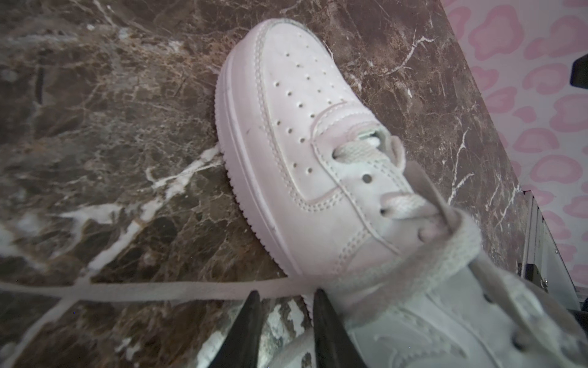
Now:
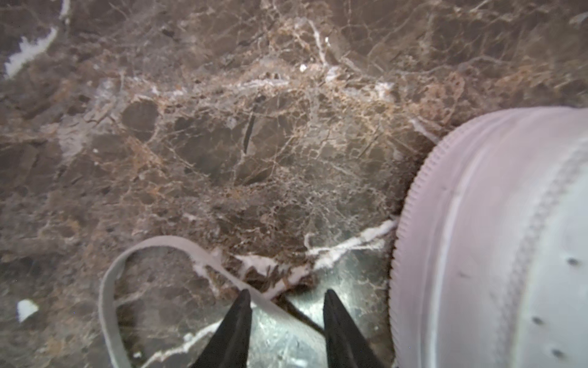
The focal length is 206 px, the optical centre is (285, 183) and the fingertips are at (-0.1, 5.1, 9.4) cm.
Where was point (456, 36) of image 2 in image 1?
[217, 14]
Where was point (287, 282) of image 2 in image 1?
[141, 221]
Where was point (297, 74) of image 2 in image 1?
[86, 32]
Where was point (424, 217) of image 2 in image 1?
[223, 119]
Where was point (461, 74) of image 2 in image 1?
[231, 37]
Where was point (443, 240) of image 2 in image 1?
[233, 121]
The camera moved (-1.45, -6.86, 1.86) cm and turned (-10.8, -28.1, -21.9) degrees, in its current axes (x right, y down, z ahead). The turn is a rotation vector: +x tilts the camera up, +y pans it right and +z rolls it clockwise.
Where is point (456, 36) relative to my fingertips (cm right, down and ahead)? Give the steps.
In image 1: (217, 14)
Lens distortion: small, but non-square pixels can throw off triangulation
Depth by eye ≈ 9.9 cm
Right of the camera ≈ 8.2 cm
Down from the camera ≈ -6.6 cm
Offset = (right, down, depth) − fingertips = (8.2, -6.6, 9.9) − (-0.1, 5.1, 9.4) = (8.3, -11.7, 0.5) cm
If I closed now, would that point be between the fingertips? no
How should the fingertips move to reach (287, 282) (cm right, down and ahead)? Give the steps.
In image 1: (141, 221)
Lens distortion: small
Without the rotation = (141, 221) rotated by (10.8, 28.1, 21.9) degrees = (262, 150)
Shift in y = 150 − 282 = -132 px
Pixels from centre = 150 − 183 = -33 px
Depth = (focal length × move down − pixels from centre × move ahead) ÷ shift = (206 × (-6.86) − (-33) × 1.86) ÷ (-132) = (-1413.16 − (-61.38)) ÷ (-132) = -1351.78 ÷ (-132) = 10.2 cm
Right of the camera ≈ 0.1 cm
Down from the camera ≈ 4.6 cm
Offset = (right, down, depth) − fingertips = (0.1, 4.6, 10.2) − (-0.1, 5.1, 9.4) = (0.2, -0.5, 0.8) cm
If I closed now, would that point be between the fingertips? maybe
